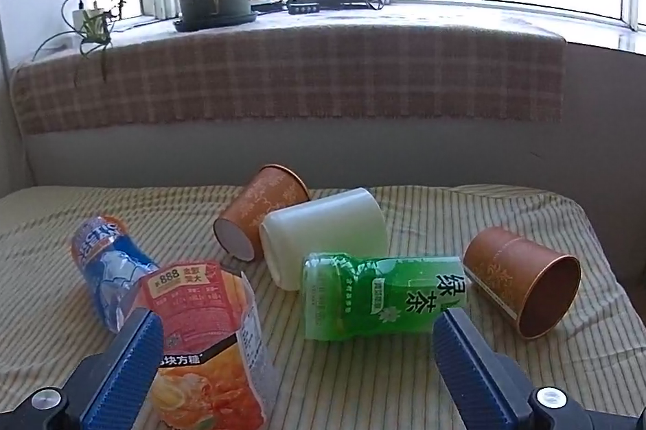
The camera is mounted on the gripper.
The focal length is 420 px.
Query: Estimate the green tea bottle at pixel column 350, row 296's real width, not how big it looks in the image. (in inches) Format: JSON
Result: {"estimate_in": 2.1}
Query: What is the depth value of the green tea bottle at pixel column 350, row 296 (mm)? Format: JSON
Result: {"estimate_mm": 277}
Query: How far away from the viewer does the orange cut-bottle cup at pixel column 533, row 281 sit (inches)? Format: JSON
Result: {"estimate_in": 10.2}
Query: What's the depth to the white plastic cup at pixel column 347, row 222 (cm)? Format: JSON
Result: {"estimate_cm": 34.5}
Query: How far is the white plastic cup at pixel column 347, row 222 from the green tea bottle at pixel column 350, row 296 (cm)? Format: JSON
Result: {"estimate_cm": 8.2}
